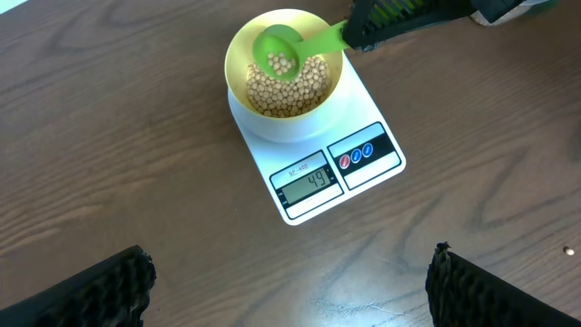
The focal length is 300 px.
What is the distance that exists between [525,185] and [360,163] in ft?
0.605

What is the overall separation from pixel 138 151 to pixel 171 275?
159 mm

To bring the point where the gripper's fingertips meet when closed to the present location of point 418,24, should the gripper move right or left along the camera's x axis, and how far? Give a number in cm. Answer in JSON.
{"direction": "right", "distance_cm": 7.6}

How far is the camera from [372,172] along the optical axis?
1.071 ft

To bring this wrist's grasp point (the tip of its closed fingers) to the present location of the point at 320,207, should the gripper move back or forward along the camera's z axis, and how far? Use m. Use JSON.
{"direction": "forward", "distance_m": 0.229}

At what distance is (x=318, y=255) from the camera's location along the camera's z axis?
328mm

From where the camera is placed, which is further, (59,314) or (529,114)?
(529,114)

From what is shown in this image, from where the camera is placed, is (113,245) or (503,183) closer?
(503,183)

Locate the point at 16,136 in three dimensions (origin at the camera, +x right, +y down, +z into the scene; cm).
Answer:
(-37.0, -3.7, 39.2)

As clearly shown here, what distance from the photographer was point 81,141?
38.2 cm

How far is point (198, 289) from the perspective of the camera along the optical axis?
1.090 feet

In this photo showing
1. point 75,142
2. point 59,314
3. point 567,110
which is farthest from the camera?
point 75,142

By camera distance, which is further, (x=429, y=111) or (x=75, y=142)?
(x=75, y=142)

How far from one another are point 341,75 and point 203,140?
0.619 ft

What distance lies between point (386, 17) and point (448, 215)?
0.232 meters

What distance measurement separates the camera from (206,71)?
1.272 feet

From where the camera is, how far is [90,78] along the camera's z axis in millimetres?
401

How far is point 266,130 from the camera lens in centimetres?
31.1

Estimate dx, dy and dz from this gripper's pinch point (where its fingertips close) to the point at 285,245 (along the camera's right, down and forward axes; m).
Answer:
(-0.007, 0.059, 0.238)

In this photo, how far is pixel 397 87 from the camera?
0.361 meters

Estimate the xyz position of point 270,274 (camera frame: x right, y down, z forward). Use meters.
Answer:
(-0.024, 0.124, 0.329)

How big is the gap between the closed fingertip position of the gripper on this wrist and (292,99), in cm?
23.8

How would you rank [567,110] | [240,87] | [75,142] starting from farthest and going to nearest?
[75,142] → [567,110] → [240,87]

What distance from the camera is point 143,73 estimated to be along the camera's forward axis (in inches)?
15.56

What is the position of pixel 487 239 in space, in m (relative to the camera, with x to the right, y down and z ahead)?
(0.211, 0.082, 0.316)

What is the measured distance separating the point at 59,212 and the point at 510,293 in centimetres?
45.4

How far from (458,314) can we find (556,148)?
357 millimetres
